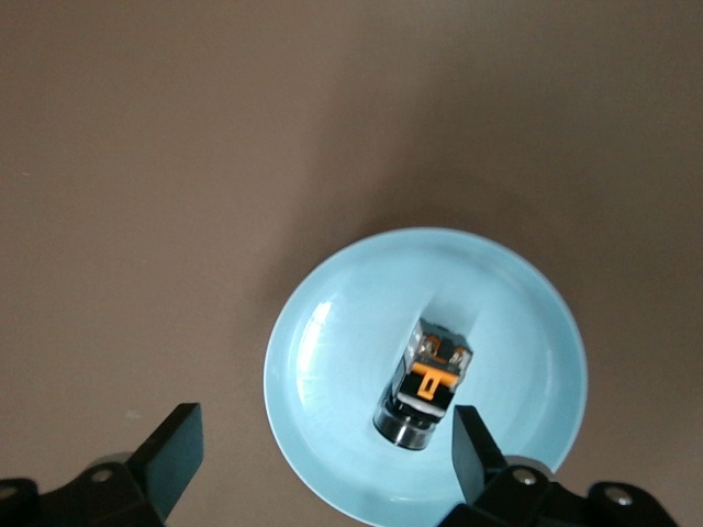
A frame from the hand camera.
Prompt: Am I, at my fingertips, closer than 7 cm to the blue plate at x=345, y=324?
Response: nope

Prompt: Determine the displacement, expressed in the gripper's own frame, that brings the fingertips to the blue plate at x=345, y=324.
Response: right: 0.4 cm; up: 2.0 cm; forward: 9.4 cm

